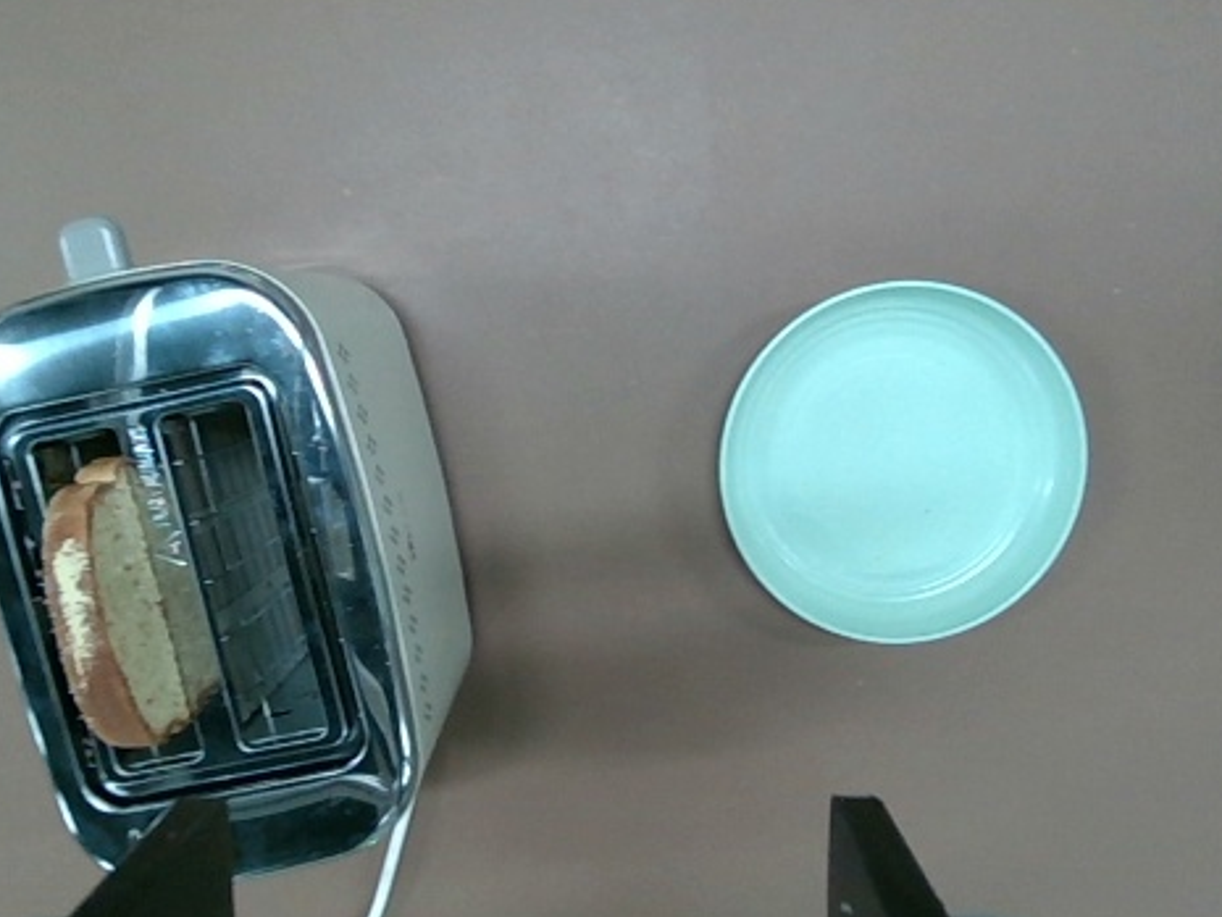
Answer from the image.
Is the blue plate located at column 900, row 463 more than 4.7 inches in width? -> yes
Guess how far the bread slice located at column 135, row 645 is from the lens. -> ~367 millimeters
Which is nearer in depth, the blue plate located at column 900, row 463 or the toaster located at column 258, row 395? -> the toaster
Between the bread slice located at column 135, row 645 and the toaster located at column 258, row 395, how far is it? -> ~101 millimeters
